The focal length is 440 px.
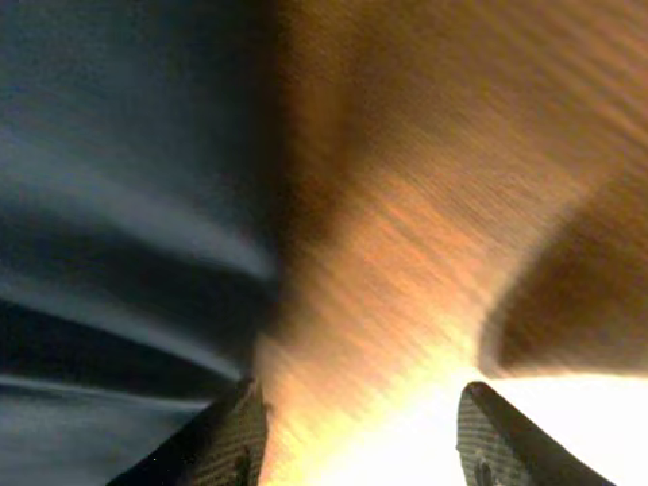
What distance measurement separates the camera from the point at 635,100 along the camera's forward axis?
6.3 centimetres

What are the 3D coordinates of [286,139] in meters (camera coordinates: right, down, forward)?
(-0.009, -0.025, 0.106)

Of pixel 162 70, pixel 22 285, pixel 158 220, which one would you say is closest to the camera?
pixel 162 70

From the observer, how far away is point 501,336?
92 mm

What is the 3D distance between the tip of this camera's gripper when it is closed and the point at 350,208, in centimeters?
4.4

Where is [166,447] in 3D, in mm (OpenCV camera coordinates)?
(-23, 30, 65)

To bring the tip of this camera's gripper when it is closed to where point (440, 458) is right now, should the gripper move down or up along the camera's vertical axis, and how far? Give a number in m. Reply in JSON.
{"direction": "down", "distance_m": 0.025}

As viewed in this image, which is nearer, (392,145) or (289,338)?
(392,145)

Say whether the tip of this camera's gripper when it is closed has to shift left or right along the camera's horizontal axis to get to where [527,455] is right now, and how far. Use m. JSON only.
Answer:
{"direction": "right", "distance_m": 0.021}

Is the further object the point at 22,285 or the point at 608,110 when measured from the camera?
the point at 22,285

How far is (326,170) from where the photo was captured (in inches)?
4.07

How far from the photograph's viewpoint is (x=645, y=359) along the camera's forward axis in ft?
0.250

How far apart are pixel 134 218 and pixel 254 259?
36 mm

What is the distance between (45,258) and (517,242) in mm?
138

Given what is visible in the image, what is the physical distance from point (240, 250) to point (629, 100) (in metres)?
0.099

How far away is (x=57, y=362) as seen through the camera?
0.531 ft

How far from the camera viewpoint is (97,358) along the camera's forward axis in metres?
0.158

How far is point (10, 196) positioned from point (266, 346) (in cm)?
8.6

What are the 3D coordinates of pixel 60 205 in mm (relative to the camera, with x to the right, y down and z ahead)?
(-76, -11, 132)

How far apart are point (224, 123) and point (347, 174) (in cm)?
3.5

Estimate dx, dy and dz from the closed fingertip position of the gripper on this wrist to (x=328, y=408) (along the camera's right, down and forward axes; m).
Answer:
(-0.006, 0.018, 0.044)

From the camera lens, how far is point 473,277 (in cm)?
9.1

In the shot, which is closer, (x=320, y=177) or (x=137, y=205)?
(x=320, y=177)

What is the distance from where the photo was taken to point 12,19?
0.105 metres

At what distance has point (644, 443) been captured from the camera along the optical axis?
0.082 meters

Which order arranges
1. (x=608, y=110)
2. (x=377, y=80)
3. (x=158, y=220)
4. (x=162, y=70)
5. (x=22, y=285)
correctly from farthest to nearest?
1. (x=22, y=285)
2. (x=158, y=220)
3. (x=162, y=70)
4. (x=377, y=80)
5. (x=608, y=110)
